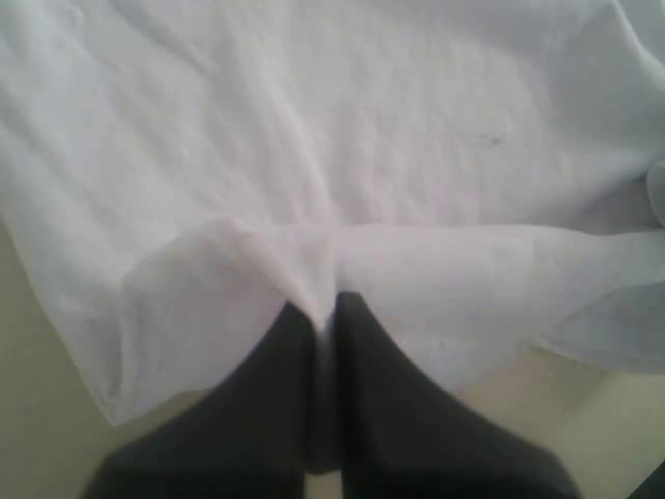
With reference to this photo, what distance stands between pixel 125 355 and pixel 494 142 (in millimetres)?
160

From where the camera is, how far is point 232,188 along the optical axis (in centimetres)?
17.2

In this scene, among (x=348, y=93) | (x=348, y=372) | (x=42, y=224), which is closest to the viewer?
(x=348, y=372)

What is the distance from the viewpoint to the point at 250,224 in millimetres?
174

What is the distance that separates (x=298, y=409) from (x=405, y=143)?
145mm

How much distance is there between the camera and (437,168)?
20.3 cm

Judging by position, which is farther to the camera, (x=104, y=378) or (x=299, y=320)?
(x=104, y=378)

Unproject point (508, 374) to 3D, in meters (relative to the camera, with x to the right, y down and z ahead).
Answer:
(0.084, 0.070, 0.243)

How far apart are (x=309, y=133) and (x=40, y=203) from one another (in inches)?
3.48

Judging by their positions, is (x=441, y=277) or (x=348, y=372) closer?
(x=348, y=372)

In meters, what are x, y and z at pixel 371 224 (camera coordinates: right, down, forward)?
(0.016, -0.001, 0.196)

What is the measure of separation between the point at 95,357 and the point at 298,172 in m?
0.088

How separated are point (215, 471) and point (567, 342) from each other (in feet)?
0.761

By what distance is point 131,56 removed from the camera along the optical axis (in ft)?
0.541

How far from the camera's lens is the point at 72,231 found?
0.152 metres

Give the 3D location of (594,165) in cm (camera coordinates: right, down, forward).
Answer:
(11.7, -2.7, 22.9)

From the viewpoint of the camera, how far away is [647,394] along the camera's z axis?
292 mm

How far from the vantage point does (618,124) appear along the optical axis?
0.234m

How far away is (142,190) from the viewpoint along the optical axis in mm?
161

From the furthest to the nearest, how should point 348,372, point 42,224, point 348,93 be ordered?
point 348,93, point 42,224, point 348,372

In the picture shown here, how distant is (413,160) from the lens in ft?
0.651

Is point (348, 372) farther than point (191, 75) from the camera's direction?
No

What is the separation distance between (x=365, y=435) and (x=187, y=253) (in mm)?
115
